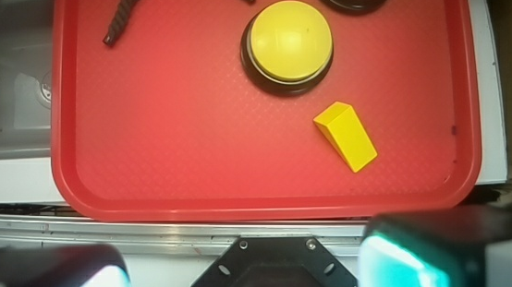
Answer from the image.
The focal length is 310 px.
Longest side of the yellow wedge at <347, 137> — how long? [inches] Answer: 2.5 in.
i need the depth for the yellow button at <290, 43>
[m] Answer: 0.259 m.
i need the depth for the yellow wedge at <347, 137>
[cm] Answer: 27.8 cm.
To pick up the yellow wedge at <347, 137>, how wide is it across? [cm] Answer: 3.3 cm.
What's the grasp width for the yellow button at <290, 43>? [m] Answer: 0.072 m.
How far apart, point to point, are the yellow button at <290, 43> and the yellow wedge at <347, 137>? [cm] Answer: 9.7 cm.
